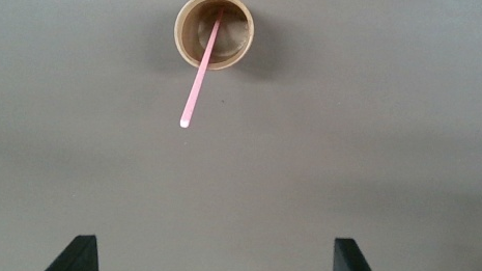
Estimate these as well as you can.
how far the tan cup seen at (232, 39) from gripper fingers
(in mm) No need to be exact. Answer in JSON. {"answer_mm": 397}
